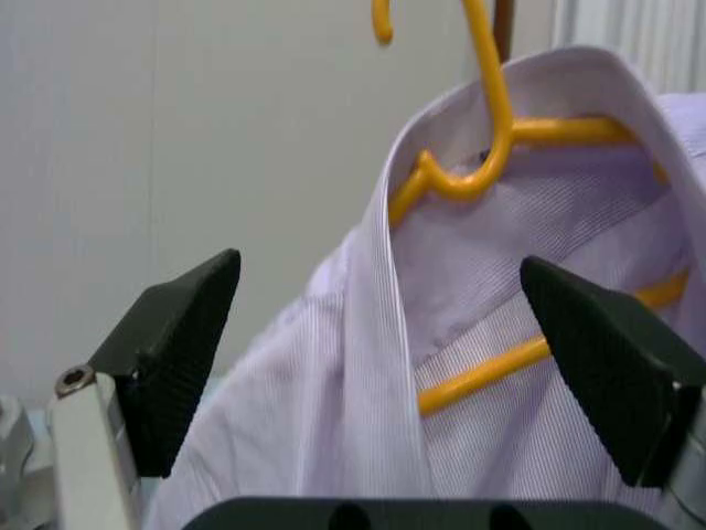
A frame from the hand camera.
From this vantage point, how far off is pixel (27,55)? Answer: 0.428 m
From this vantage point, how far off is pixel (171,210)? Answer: 0.545 m
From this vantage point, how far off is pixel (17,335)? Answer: 0.451 m
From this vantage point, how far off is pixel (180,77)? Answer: 0.530 m
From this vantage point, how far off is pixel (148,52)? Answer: 0.502 m
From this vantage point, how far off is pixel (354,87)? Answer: 0.713 m
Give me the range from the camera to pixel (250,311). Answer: 0.636 m
